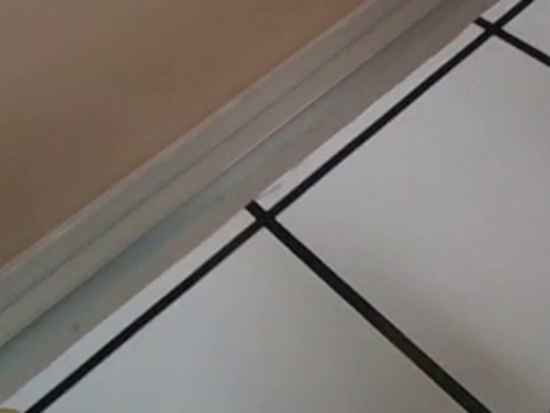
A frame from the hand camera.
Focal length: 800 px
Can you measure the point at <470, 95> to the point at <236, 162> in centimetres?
Approx. 7.6 cm

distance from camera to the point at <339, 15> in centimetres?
Approx. 31.7 cm

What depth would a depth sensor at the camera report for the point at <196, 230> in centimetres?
Approx. 24.1 cm

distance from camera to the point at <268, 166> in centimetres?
Approx. 24.8 cm

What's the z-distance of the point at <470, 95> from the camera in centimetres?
Approx. 24.3 cm

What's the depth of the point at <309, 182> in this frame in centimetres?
Approx. 24.1 cm

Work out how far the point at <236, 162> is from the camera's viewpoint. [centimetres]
Approx. 25.2 cm

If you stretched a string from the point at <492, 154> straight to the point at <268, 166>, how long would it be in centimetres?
Approx. 6.8 cm

